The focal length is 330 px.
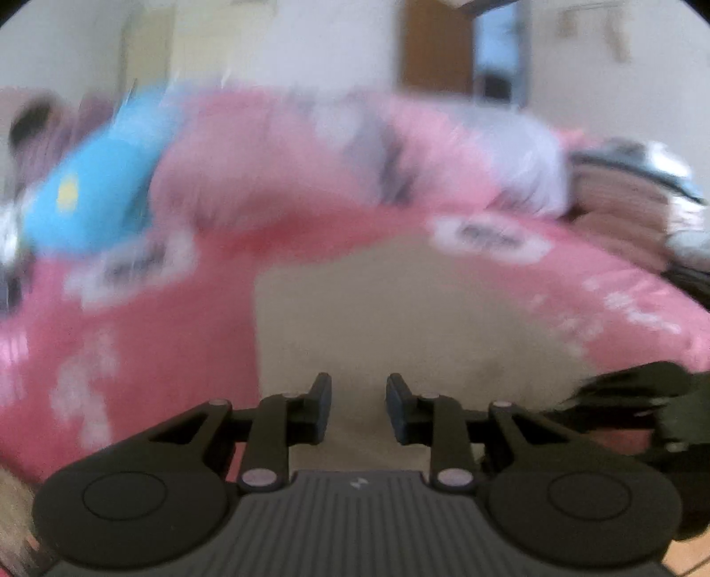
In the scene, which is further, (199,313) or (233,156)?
(233,156)

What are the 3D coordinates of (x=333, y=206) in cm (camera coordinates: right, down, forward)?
(-4.3, -17.2, 56.7)

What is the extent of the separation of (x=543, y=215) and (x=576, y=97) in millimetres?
1413

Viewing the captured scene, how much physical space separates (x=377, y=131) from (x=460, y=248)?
0.274 metres

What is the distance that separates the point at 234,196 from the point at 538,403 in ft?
1.636

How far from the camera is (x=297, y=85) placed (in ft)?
6.611

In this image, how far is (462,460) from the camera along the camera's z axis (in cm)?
6.4

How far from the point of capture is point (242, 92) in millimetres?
522

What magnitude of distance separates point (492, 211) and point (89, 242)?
0.843 m

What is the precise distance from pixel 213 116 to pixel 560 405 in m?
0.600

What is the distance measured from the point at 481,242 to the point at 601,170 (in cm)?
36.8

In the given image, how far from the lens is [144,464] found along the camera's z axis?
0.056m

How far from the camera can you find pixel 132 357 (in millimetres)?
234

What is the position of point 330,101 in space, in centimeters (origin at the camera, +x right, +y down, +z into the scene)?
(-5.3, -39.0, 55.0)

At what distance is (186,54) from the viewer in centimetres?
144.6

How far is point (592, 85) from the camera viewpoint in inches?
46.21

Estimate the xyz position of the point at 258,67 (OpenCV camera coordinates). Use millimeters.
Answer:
(-654, -1566, 1704)

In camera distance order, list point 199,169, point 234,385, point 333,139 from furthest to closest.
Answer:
point 333,139, point 199,169, point 234,385

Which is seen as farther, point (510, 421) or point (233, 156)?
point (233, 156)

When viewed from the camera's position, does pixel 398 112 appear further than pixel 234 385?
Yes

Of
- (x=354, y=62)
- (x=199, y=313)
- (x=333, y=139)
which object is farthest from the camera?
(x=354, y=62)

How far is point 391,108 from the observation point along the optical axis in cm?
55.8

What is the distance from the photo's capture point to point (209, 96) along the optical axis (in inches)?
18.38
